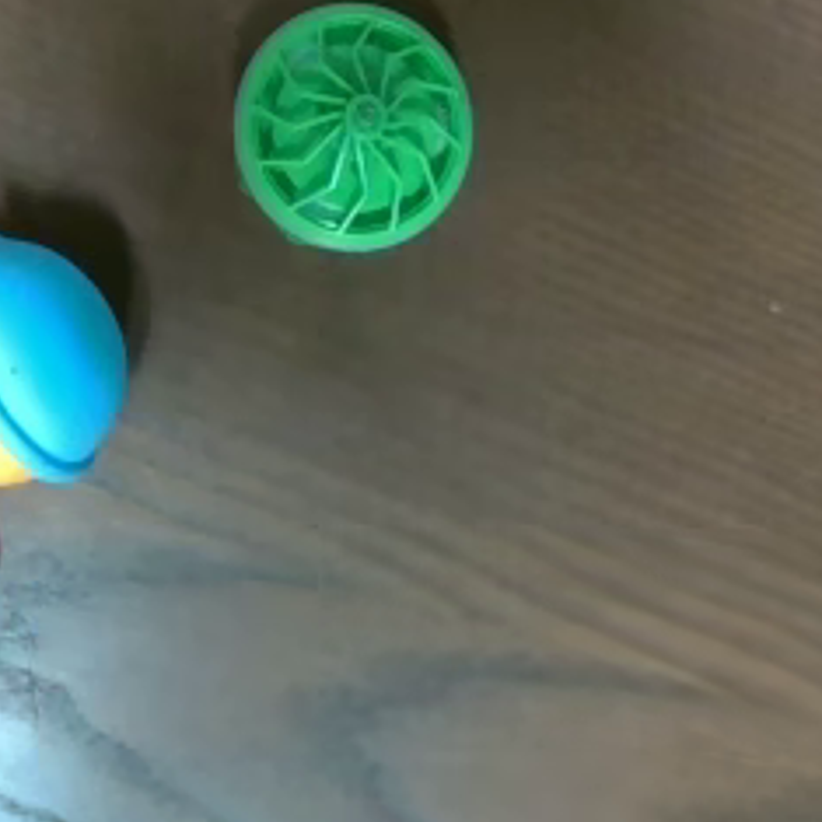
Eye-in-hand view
Sweeping a vertical line from the image's left edge toward its right, would it reach the blue cap located at column 36, row 355 before the green round disc?

yes

If the robot pushed the green round disc sideways toward the blue cap located at column 36, row 355, would it push to the right or left, as seen by the camera?

left

